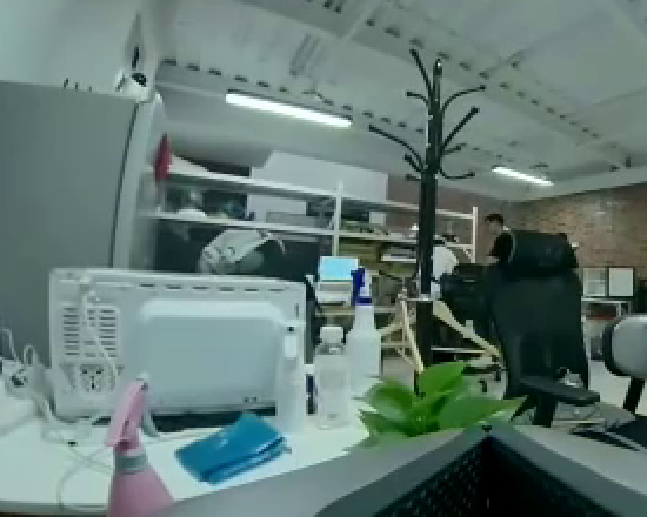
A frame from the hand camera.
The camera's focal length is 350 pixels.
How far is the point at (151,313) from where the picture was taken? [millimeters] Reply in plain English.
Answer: The estimated depth of the point at (151,313) from the camera is 617 millimeters.
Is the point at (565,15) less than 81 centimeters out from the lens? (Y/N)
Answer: N
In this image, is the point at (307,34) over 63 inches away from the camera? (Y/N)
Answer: Y
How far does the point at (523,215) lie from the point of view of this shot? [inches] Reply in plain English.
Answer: The range from the camera to the point at (523,215) is 191.3 inches.
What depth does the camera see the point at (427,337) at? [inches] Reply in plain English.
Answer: Along the camera's viewing axis, the point at (427,337) is 38.3 inches out.
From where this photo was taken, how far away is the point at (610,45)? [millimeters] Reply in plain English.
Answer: The range from the camera to the point at (610,45) is 1746 millimeters.
